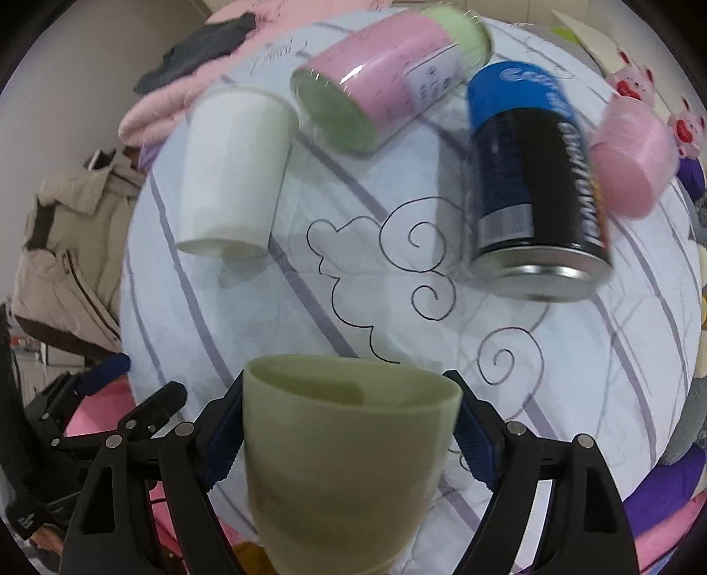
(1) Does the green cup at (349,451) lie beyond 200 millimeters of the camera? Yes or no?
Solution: No.
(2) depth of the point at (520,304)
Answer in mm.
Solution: 116 millimeters.
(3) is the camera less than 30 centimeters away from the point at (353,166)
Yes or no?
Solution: Yes.
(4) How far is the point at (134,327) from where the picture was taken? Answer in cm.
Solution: 17.6 centimeters.
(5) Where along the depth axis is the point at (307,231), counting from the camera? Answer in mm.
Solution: 149 millimeters.
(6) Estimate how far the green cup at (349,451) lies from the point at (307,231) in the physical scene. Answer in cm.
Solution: 12.0 centimeters.
